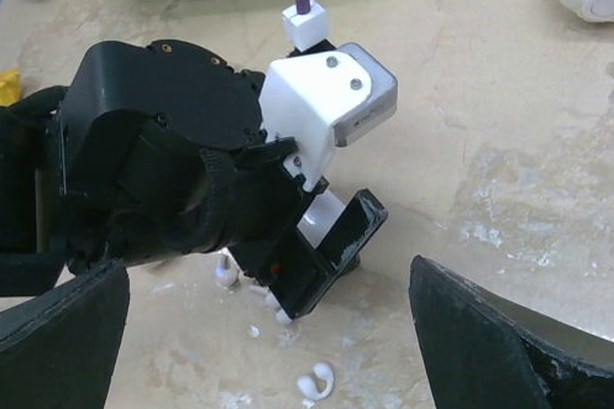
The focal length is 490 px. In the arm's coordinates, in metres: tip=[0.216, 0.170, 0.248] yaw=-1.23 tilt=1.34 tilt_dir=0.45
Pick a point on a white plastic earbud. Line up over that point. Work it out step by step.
White plastic earbud: pixel (307, 387)
Spot straight below the gripper: (399, 365)
Offset right in the image: about -0.066 m
Offset up in the image: about -0.014 m
Image right, in the arm's axes = (cos(yaw), sin(yaw)) = (cos(-1.23), sin(-1.23)) = (0.334, -0.942)
Image up, in the arm's axes = (-sin(yaw), cos(yaw)) = (0.942, 0.334)
Move = offset right * image right + offset up * image up = -0.066 * (0.334, -0.942) + (-0.014) * (0.942, 0.334) = (-0.035, 0.057) m
New position = tip + move = (0.216, 0.170) + (-0.035, 0.057) = (0.181, 0.227) m
Distance to move = sqrt((-0.035)^2 + 0.057^2) = 0.067 m
Lined up before the move (within 0.02 m)? 0.067 >= 0.02, so no
